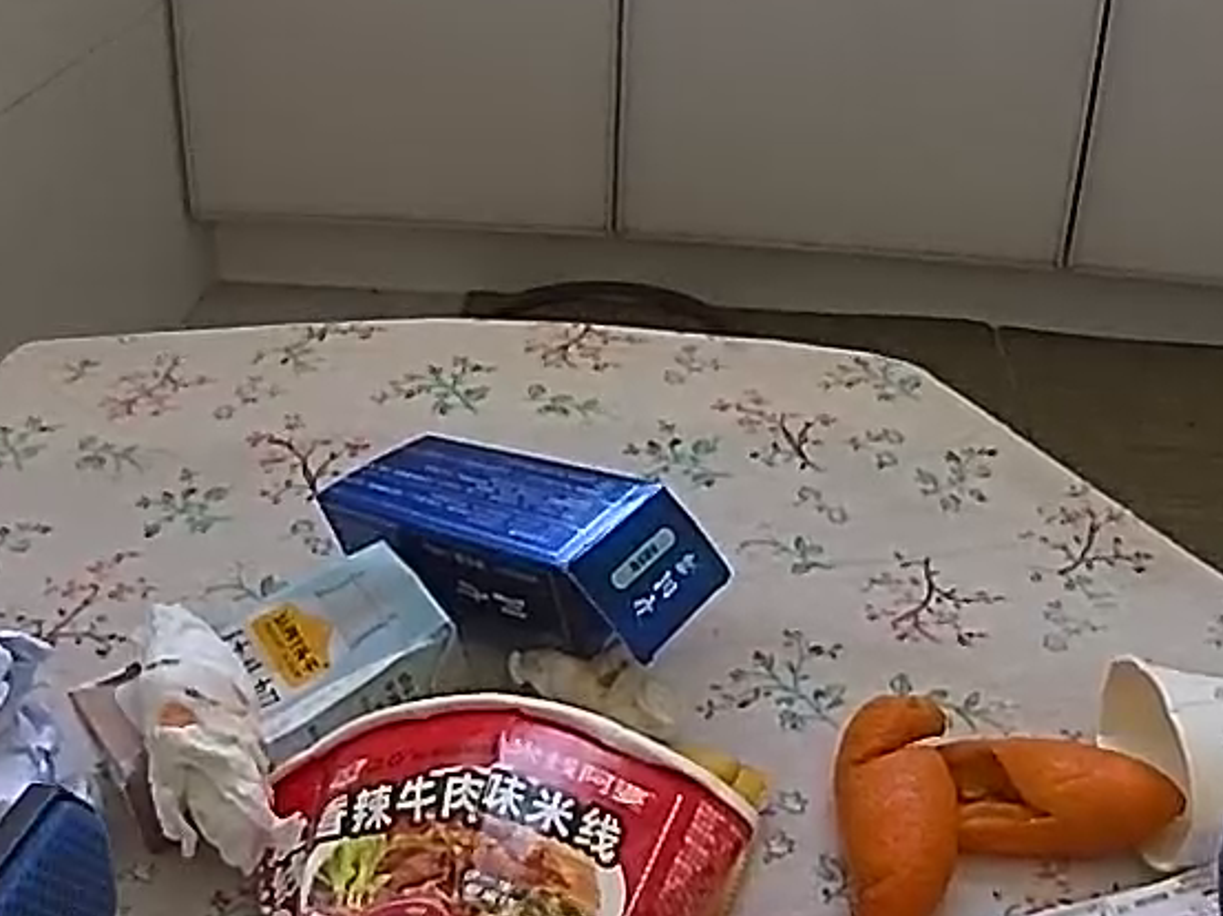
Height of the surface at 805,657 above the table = 0.0 cm
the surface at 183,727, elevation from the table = 5.2 cm
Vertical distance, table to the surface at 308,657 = 2.6 cm
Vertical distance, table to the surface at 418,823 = 5.0 cm
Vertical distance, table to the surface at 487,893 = 5.7 cm
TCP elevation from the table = 22.0 cm
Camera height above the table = 31.9 cm
